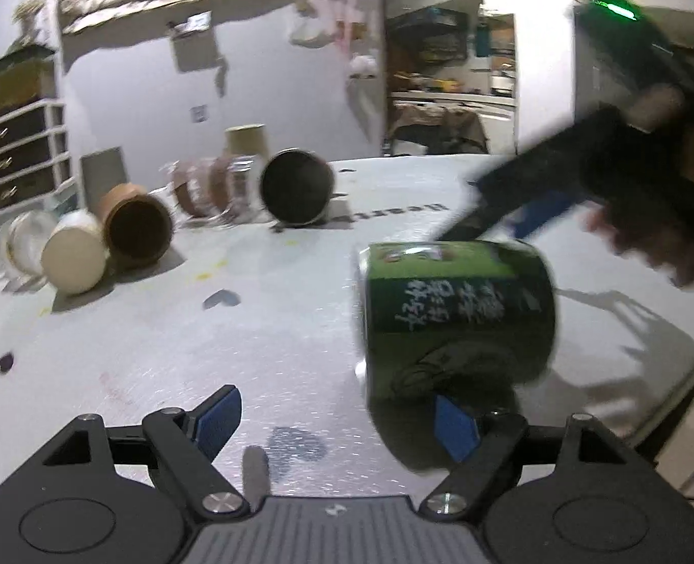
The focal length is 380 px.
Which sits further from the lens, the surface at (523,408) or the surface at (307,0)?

The surface at (307,0) is the farther one.

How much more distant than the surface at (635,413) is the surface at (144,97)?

0.88 m more distance.

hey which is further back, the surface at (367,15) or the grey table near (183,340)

the surface at (367,15)

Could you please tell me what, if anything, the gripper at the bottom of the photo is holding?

The gripper's jaws are open and don't appear to be holding anything.

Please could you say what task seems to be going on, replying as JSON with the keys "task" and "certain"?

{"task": "possibly picking up or rearranging containers lying on a table", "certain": false}

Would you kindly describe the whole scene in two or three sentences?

A pale tabletop with dark heart prints has a green cylindrical container with white writing lying on its side, and several cups and other cylindrical containers further back. A black gripper with blue pads reaches in from the bottom, while a blurry dark device and a hand appear at the right. Behind the table are a pale wall, a set of drawers on the left and a doorway into another room.

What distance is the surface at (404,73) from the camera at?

Maybe 3.29 m.

